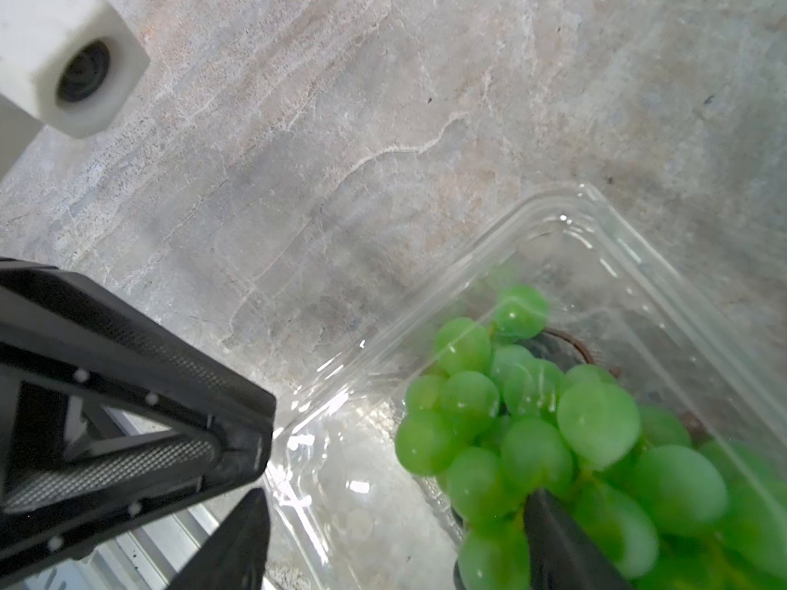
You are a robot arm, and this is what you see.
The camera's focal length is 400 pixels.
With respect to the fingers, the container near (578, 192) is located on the right.
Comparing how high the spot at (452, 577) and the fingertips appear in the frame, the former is lower.
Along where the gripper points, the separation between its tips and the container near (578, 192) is 4.1 in.
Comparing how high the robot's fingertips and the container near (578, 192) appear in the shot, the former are lower.
